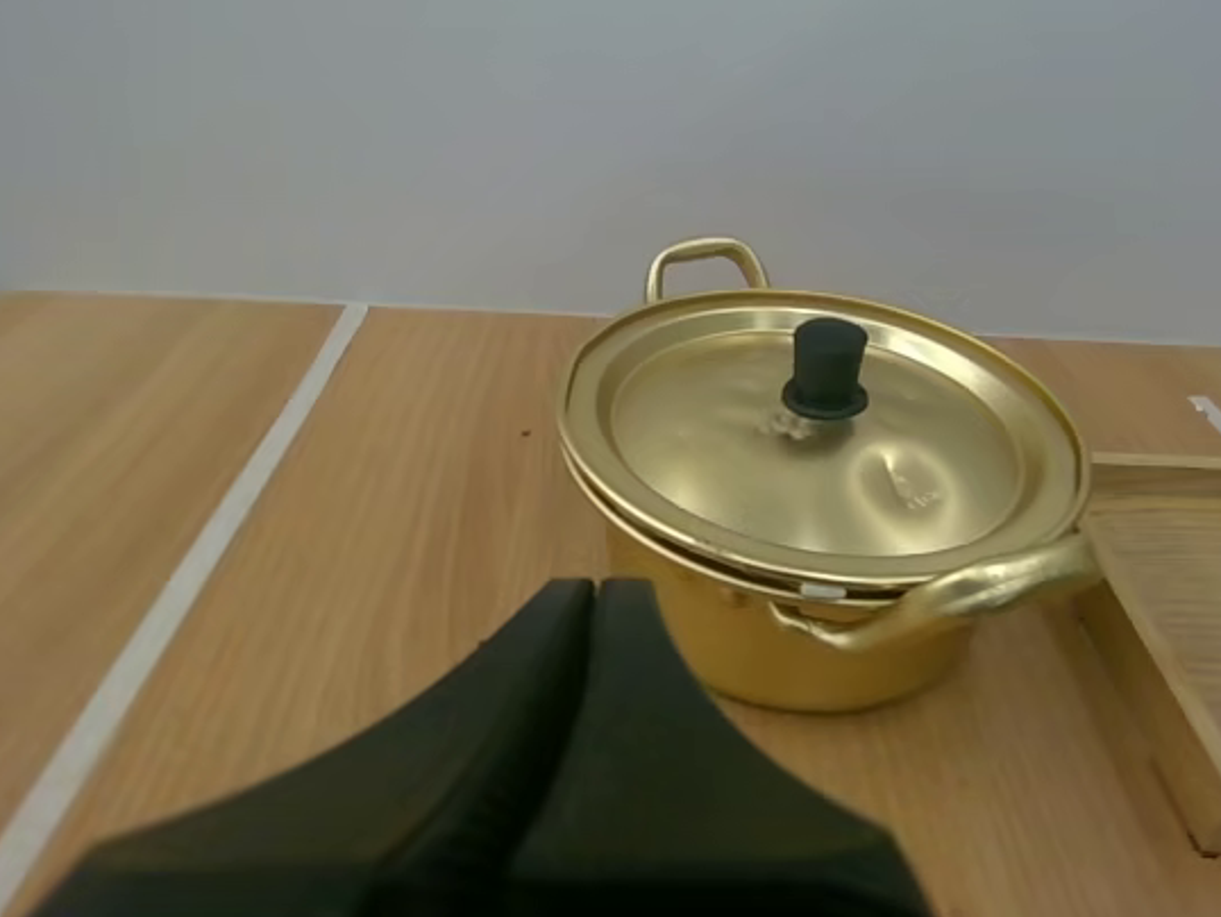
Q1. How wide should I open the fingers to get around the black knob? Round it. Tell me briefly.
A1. The black knob: about 2 cm.

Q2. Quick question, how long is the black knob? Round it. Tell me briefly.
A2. I'd say 3 cm.

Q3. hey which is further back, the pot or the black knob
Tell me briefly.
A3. The black knob lies farther out.

